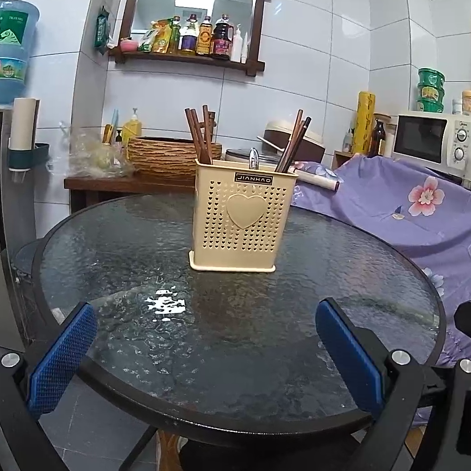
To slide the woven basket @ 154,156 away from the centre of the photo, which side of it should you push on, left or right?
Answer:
Right.
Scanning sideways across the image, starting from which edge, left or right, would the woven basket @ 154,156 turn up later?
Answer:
Right.
